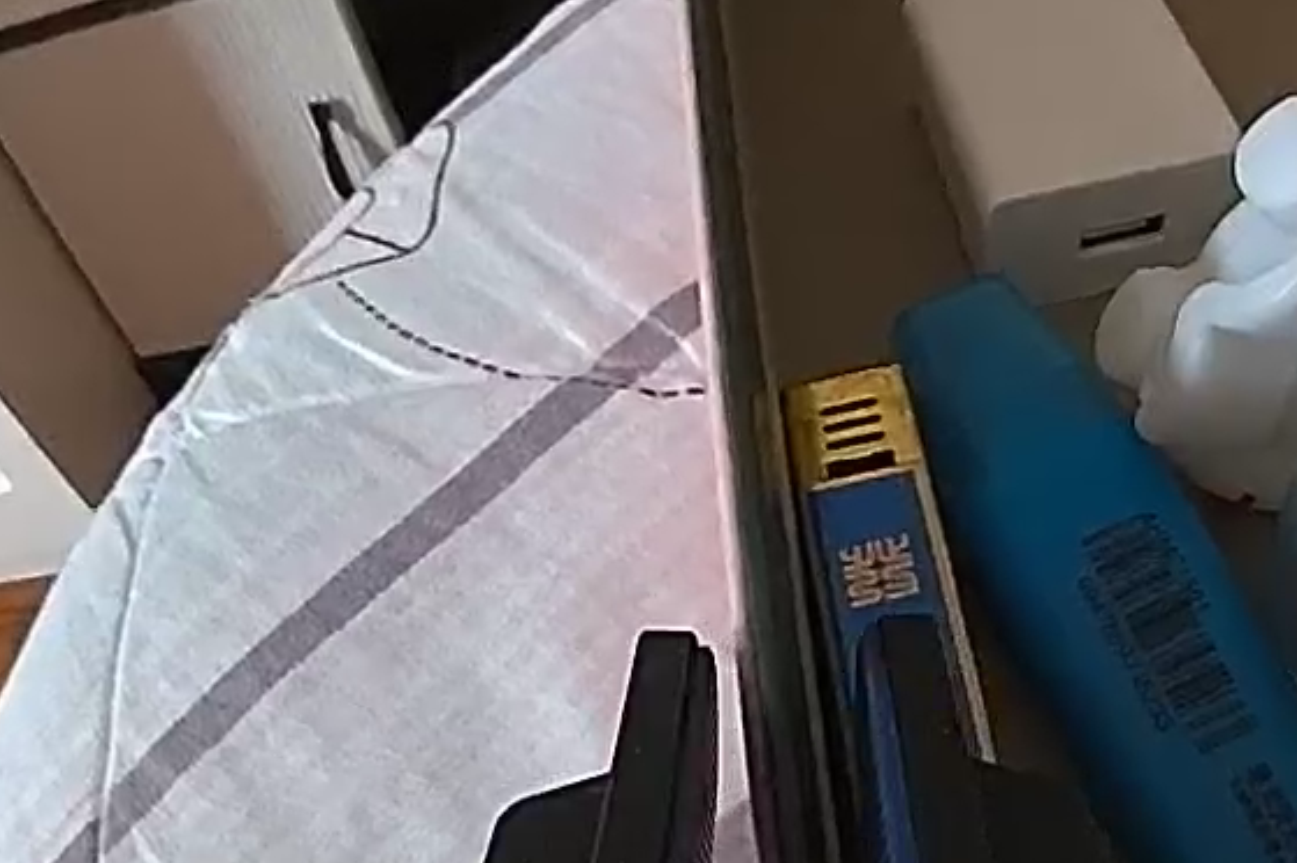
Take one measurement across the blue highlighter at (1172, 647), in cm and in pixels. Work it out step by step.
Real span ≈ 2.3 cm
Opposite edges: (1054, 713), (1249, 606)
Apparent span = √((1249 − 1054)² + (713 − 606)²) = 222 px
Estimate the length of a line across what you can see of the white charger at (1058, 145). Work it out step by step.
Real span ≈ 4.0 cm
Opposite edges: (944, 178), (1221, 99)
Apparent span = √((1221 − 944)² + (178 − 99)²) = 288 px
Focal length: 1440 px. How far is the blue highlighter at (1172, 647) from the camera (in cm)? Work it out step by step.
Distance from the camera = focal length × real span ÷ apparent span = 1440 × 2.3 ÷ 222 = 14.9 cm
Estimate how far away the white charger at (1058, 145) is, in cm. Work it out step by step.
Distance from the camera = focal length × real span ÷ apparent span = 1440 × 4.0 ÷ 288 = 20.0 cm
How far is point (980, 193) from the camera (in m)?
0.184
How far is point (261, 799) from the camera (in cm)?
16.2
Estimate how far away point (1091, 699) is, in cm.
14.2
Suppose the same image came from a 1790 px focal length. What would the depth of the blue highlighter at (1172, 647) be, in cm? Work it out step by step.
Distance from the camera = focal length × real span ÷ apparent span = 1790 × 2.3 ÷ 222 = 18.5 cm
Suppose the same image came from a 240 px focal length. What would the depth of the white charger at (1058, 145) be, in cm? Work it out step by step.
Distance from the camera = focal length × real span ÷ apparent span = 240 × 4.0 ÷ 288 = 3.3 cm
